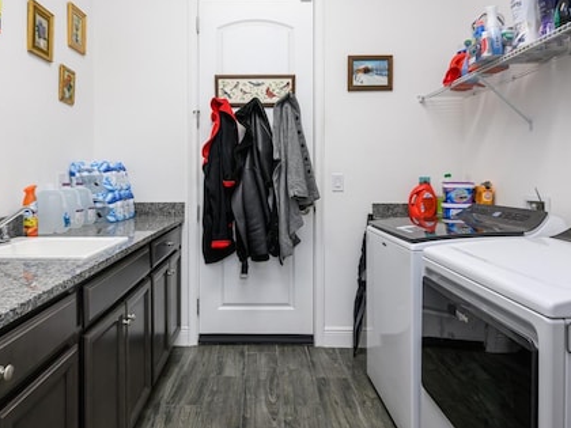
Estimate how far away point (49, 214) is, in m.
1.72
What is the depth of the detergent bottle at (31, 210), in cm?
165.3
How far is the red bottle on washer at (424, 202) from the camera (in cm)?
226.4
